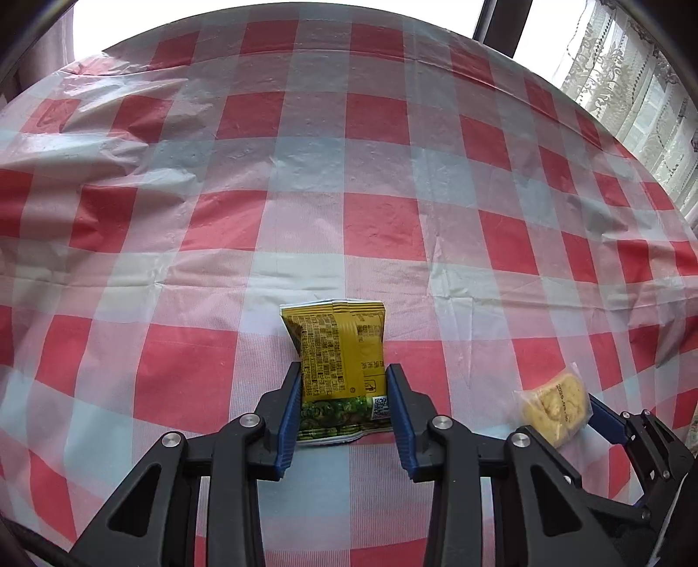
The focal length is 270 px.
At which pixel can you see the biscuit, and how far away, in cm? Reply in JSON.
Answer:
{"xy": [554, 403], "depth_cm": 11.7}

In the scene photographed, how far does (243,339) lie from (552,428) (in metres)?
0.185

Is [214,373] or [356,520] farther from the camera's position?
[214,373]

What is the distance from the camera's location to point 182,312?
0.133 meters

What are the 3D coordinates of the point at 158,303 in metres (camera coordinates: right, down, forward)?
(-0.110, 0.001, 0.133)

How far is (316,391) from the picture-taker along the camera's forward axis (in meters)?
0.104

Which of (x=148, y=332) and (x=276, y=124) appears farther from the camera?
(x=276, y=124)

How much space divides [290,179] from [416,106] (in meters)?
0.142

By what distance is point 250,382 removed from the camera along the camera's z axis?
12.1 centimetres

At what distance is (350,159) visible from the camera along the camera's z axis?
0.192 m

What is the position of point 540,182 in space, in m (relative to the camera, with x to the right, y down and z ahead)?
(0.211, -0.128, 0.211)

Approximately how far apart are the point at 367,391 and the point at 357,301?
0.044 metres

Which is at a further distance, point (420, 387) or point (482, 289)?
point (482, 289)

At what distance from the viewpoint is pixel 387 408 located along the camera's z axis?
10.6 centimetres

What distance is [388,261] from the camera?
170 millimetres

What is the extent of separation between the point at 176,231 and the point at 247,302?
0.281 feet

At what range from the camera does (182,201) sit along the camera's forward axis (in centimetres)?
17.2

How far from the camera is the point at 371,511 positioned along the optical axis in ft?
0.318
